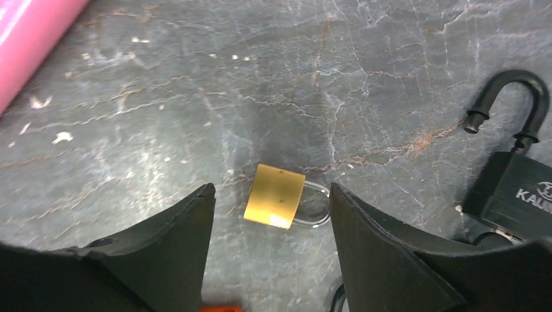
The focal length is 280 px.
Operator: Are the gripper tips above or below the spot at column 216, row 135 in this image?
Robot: below
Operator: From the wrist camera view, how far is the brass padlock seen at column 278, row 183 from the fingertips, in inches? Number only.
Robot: 1.0
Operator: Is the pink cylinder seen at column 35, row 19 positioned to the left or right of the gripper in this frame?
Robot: left
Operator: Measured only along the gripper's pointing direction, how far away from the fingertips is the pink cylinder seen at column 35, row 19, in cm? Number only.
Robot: 6.0
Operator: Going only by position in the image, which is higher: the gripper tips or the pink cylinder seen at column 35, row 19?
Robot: the pink cylinder seen at column 35, row 19
